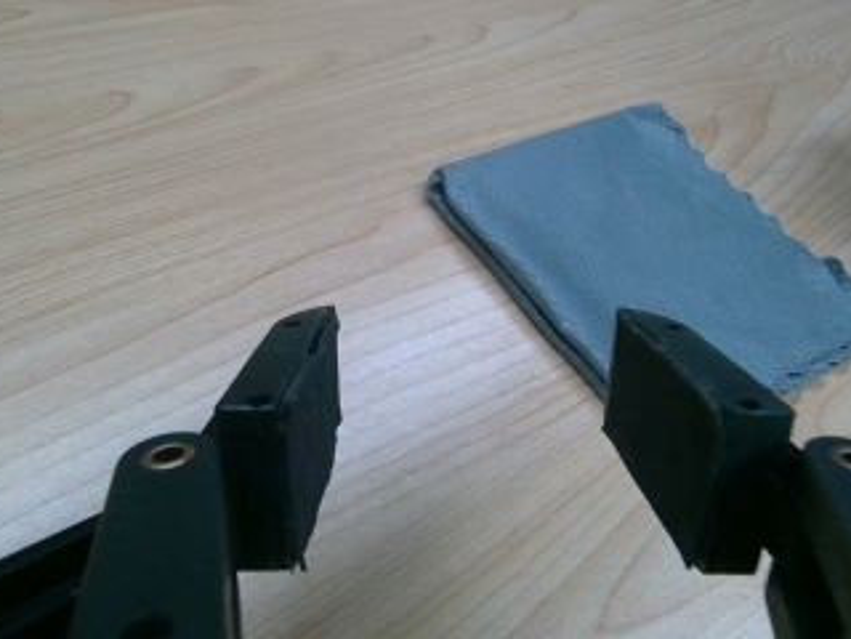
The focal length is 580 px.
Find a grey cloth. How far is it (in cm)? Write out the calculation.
Pixel: (594, 211)
Endpoints: (503, 147), (799, 387)
Size in the image = √((799 - 503)² + (387 - 147)²) = 381 px
Physical size ≈ 13.0 cm
Distance = focal length × physical size / size in the image = 580 × 13.0 / 381 = 19.8 cm
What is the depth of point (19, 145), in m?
0.184
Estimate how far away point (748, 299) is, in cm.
20.0
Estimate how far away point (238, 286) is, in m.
0.167
